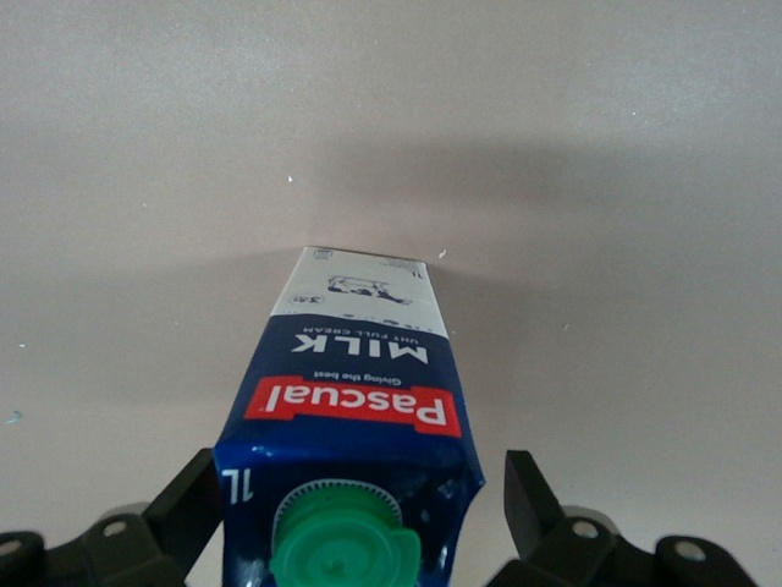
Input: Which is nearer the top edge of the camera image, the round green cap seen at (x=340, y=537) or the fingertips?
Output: the fingertips
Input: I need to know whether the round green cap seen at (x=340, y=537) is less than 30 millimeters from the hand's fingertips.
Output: no
